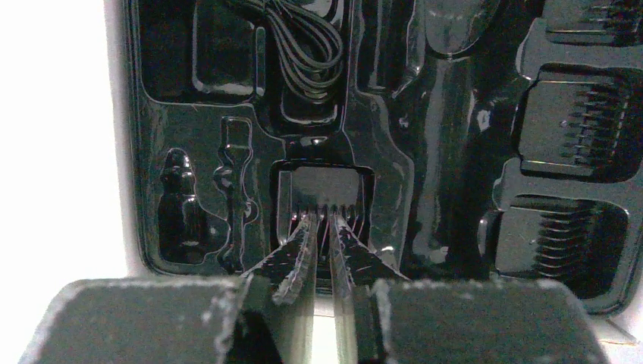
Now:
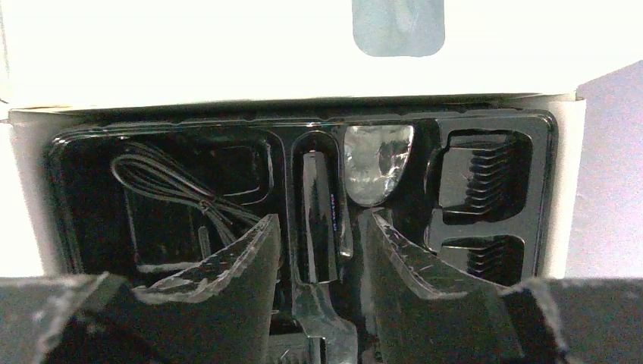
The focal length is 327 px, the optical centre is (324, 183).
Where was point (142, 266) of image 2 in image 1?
[197, 84]
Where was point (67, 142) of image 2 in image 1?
out of view
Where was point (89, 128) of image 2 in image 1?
out of view
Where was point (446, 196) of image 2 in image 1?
[556, 4]
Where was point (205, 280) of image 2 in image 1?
on the gripper
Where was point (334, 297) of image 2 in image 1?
[393, 121]
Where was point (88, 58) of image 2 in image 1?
out of view
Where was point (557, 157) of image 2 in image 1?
out of view
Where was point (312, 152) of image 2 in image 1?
out of view
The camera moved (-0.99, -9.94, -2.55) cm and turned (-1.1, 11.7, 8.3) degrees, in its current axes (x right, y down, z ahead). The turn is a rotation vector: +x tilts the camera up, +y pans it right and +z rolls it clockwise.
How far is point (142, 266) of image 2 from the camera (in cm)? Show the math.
In image 1: (197, 84)
Lens distortion: small
With the camera's turn undone = (197, 84) rotated by (1.1, -11.7, -8.3) degrees = (96, 92)
Disparity in y = 92 - 266 = -174 px
Pixels from centre = 92 - 183 = -91 px
Depth = (focal length * move down - pixels from centre * move ahead) / disparity = (327 * (-9.94) - (-91) * (-2.55)) / (-174) = (-3250.38 - 232.05) / (-174) = -3482.43 / (-174) = 20.0 cm
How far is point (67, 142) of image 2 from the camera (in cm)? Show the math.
In image 1: out of view, so can't triangulate
Estimated depth ≈ 14.2 cm
